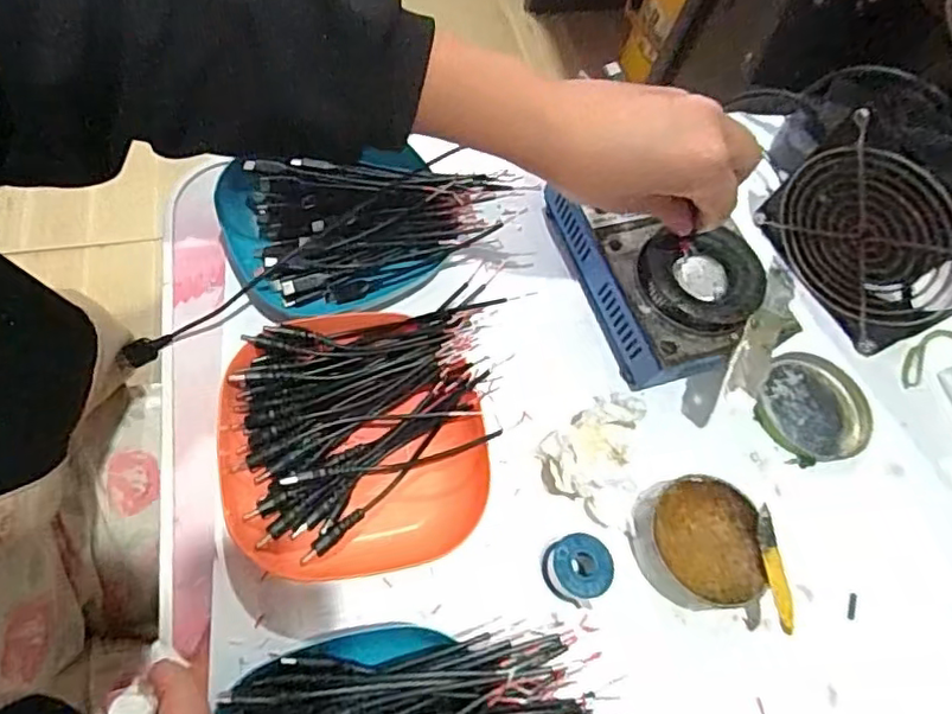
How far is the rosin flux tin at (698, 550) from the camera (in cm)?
36.2
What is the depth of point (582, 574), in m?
0.338
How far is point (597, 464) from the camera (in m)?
0.365
